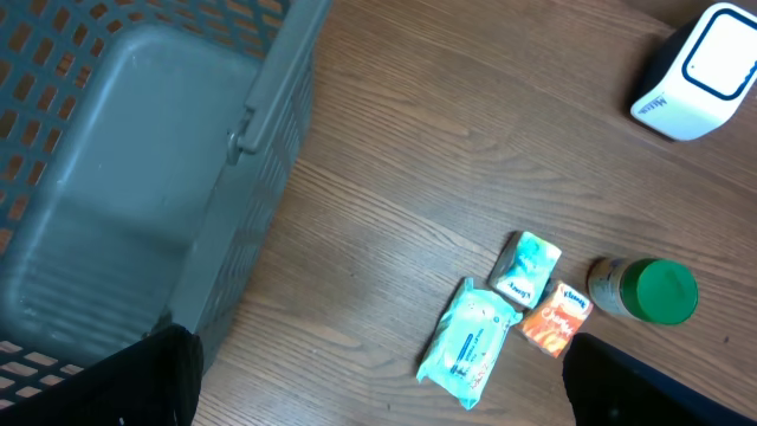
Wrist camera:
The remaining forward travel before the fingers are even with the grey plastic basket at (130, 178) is 31.7 centimetres.
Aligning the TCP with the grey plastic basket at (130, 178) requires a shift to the left.
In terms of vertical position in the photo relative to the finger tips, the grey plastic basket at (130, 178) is further up.
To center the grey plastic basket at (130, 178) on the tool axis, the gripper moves 27.1 centimetres left and 7.4 centimetres down.
